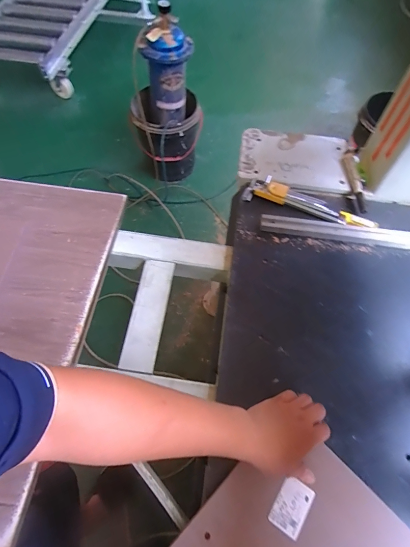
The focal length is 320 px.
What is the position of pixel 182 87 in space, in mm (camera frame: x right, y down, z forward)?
(-105, -848, 1452)

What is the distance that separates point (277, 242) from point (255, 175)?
174mm

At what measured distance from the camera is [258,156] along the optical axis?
746mm

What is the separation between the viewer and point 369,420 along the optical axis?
18.65 inches

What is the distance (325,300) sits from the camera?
57.5 cm

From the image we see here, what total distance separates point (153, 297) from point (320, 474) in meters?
0.379

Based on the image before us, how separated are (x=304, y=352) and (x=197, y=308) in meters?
0.922

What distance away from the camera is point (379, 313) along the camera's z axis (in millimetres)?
561

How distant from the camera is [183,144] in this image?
61.89 inches

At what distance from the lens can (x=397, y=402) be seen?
473 millimetres

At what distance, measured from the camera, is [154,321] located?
575 mm

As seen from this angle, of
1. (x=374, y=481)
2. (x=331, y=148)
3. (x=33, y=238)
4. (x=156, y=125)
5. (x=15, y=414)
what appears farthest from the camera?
(x=156, y=125)

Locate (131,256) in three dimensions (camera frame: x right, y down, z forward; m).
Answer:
(-0.152, -0.034, 0.656)

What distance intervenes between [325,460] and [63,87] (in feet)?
8.026

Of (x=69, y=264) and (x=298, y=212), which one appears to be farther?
(x=298, y=212)

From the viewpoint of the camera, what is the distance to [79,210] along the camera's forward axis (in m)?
0.654

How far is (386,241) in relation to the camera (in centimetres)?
63.8

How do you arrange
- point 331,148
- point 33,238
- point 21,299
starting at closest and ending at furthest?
point 21,299 → point 33,238 → point 331,148

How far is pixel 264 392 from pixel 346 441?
0.138m

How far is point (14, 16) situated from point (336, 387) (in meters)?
2.735

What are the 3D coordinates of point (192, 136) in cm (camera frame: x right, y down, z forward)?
(-6.3, -67.3, 156.6)

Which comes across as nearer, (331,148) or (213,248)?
(213,248)

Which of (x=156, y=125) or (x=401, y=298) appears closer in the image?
(x=401, y=298)
